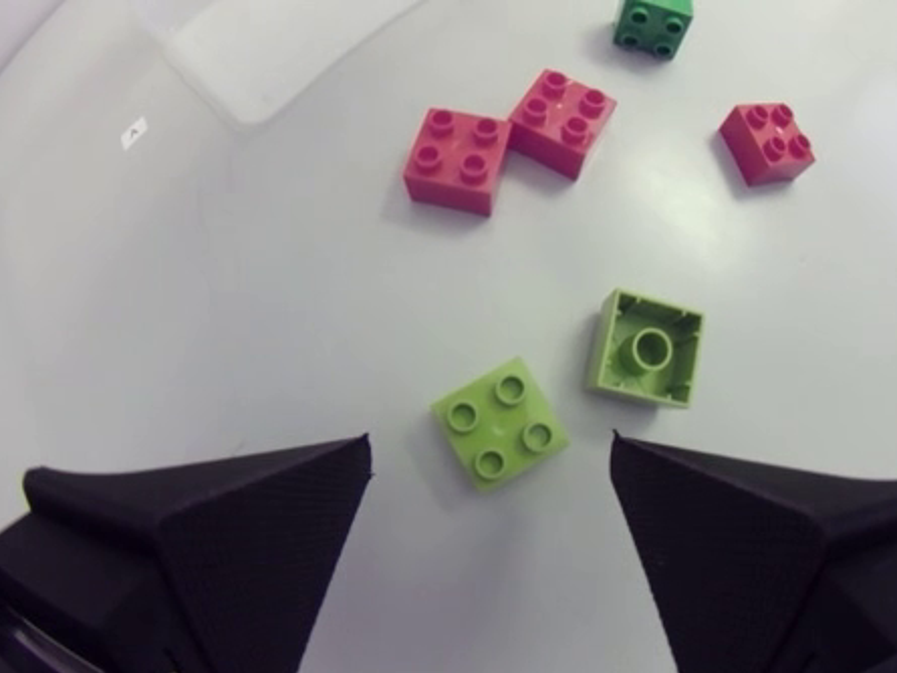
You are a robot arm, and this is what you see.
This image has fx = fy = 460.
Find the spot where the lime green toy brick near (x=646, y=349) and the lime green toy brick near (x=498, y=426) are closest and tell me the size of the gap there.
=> 13 mm
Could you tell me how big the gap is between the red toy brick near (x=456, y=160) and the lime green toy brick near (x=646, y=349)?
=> 50 mm
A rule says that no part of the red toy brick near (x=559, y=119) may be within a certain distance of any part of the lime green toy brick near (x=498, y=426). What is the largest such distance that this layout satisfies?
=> 70 mm
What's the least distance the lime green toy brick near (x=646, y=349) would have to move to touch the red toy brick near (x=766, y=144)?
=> 73 mm
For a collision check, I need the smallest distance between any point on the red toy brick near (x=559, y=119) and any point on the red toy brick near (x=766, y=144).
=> 55 mm
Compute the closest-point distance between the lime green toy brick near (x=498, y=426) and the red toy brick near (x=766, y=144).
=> 126 mm
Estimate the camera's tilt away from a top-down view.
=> 11°
